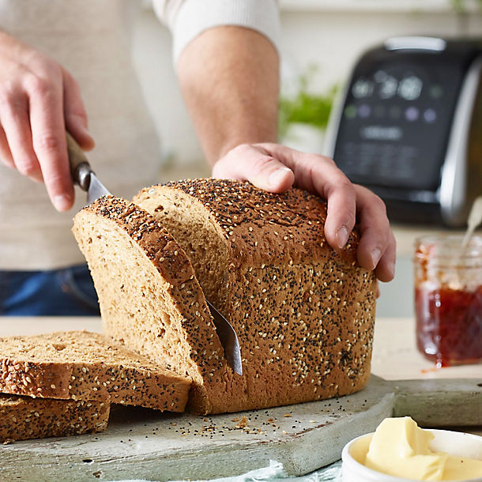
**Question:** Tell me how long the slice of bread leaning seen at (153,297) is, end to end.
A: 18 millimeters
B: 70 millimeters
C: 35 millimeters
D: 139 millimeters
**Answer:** D

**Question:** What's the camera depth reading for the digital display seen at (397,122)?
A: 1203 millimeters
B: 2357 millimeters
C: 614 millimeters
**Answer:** A

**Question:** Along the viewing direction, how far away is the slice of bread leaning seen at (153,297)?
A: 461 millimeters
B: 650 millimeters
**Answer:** B

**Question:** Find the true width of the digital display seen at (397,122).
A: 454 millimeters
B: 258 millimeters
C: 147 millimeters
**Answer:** C

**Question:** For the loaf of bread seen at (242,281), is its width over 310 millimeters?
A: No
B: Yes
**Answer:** A

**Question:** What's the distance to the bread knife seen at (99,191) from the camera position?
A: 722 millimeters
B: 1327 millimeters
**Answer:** A

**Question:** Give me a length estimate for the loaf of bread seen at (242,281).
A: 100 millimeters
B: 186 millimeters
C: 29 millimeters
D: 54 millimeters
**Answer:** B

